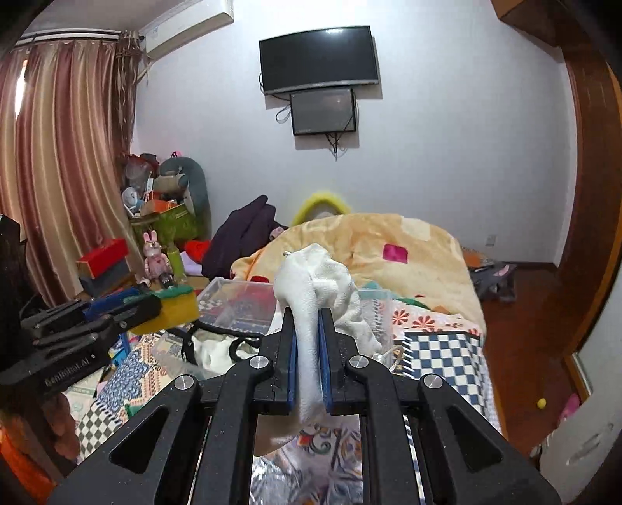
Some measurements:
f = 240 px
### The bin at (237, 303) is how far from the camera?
358 mm.

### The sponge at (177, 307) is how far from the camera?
172 mm.

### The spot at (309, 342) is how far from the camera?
100 mm.

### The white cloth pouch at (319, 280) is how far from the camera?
130 mm.

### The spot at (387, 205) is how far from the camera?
1497 mm.

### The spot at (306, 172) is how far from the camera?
1522 mm.

